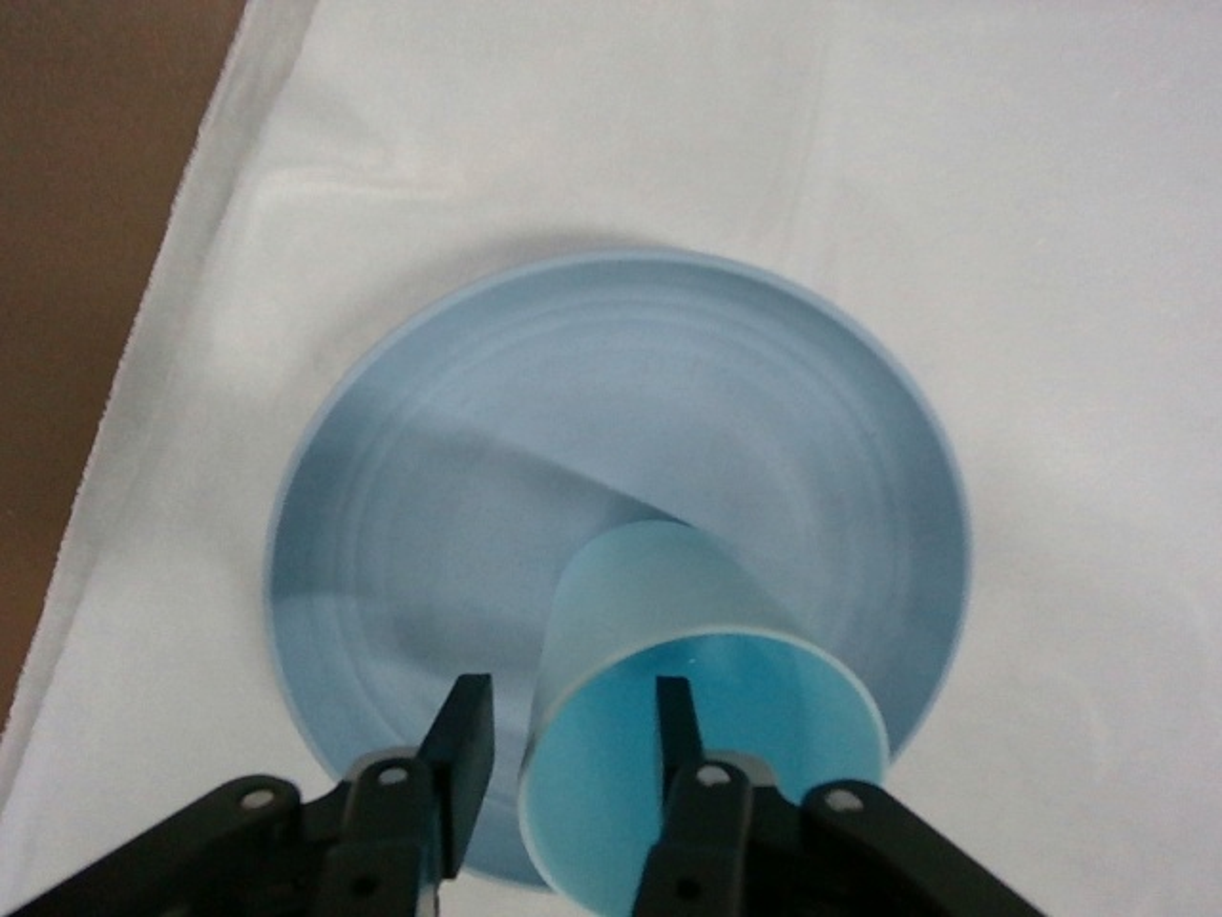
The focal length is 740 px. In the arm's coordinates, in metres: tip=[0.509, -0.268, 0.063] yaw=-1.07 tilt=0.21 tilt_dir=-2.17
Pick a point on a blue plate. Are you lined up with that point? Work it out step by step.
Blue plate: at (579, 396)
Going straight down, the gripper lands at: (570, 745)
Error right in the picture ~ 0.008 m
Error up in the picture ~ 0.069 m
Picture right, in the arm's axes = (cos(yaw), sin(yaw)) = (cos(-1.07), sin(-1.07)) = (0.480, -0.877)
Picture up, in the arm's axes = (-sin(yaw), cos(yaw)) = (0.877, 0.480)
Move = error right * picture right + error up * picture up = 0.008 * (0.480, -0.877) + 0.069 * (0.877, 0.480) = (0.064, 0.026) m
Goal = tip + move = (0.509, -0.268) + (0.064, 0.026) = (0.573, -0.242) m
Length of the move = sqrt(0.064**2 + 0.026**2) = 0.069 m
Lined up (within 0.02 m)? 0.069 >= 0.02, so no
